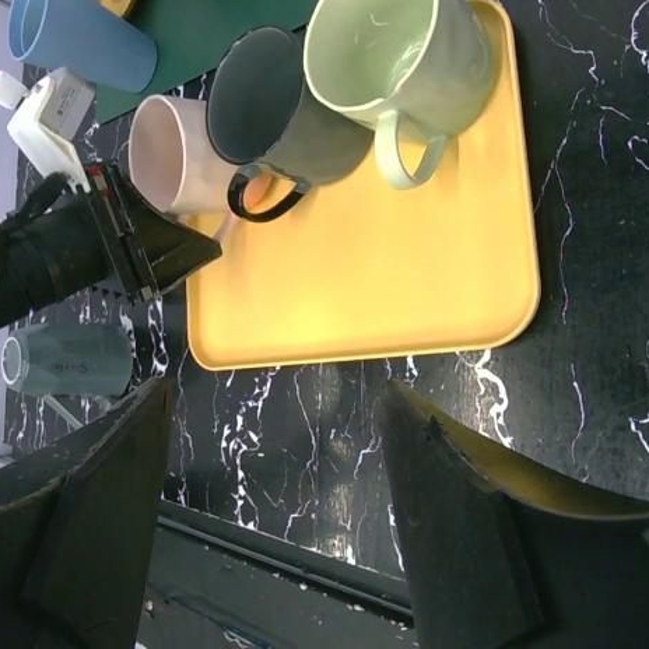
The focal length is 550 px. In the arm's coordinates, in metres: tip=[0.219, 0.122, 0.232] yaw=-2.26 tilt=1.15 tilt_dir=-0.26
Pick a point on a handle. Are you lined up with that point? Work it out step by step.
Handle: at (392, 167)
Going straight down, the gripper lands at: (543, 383)
Error right in the picture ≈ -0.045 m
Error up in the picture ≈ 0.116 m
Picture right, in the arm's axes = (cos(yaw), sin(yaw)) = (cos(-2.26), sin(-2.26)) = (-0.636, -0.772)
Picture up, in the arm's axes = (-sin(yaw), cos(yaw)) = (0.772, -0.636)
Move = error right * picture right + error up * picture up = -0.045 * (-0.636, -0.772) + 0.116 * (0.772, -0.636) = (0.118, -0.039) m
New position = tip + move = (0.219, 0.122) + (0.118, -0.039) = (0.337, 0.083) m
Length of the move = sqrt(0.118^2 + (-0.039)^2) = 0.124 m
Lined up (within 0.02 m)? 0.124 >= 0.02, so no
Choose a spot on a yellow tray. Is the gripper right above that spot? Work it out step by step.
Yellow tray: at (374, 270)
Going straight down, the gripper lands at: (543, 383)
Error right in the picture ≈ -0.108 m
Error up in the picture ≈ 0.079 m
Picture right, in the arm's axes = (cos(yaw), sin(yaw)) = (cos(-2.26), sin(-2.26)) = (-0.636, -0.772)
Picture up, in the arm's axes = (-sin(yaw), cos(yaw)) = (0.772, -0.636)
Move = error right * picture right + error up * picture up = -0.108 * (-0.636, -0.772) + 0.079 * (0.772, -0.636) = (0.130, 0.033) m
New position = tip + move = (0.219, 0.122) + (0.130, 0.033) = (0.349, 0.155) m
Length of the move = sqrt(0.130^2 + 0.033^2) = 0.134 m
Lined up (within 0.02 m)? 0.134 >= 0.02, so no
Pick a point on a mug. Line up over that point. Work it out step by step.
Mug: at (397, 53)
Going straight down, the gripper lands at: (543, 383)
Error right in the picture ≈ -0.069 m
Error up in the picture ≈ 0.215 m
Picture right, in the arm's axes = (cos(yaw), sin(yaw)) = (cos(-2.26), sin(-2.26)) = (-0.636, -0.772)
Picture up, in the arm's axes = (-sin(yaw), cos(yaw)) = (0.772, -0.636)
Move = error right * picture right + error up * picture up = -0.069 * (-0.636, -0.772) + 0.215 * (0.772, -0.636) = (0.210, -0.083) m
New position = tip + move = (0.219, 0.122) + (0.210, -0.083) = (0.429, 0.039) m
Length of the move = sqrt(0.210^2 + (-0.083)^2) = 0.226 m
Lined up before the move (within 0.02 m)? 0.226 >= 0.02, so no
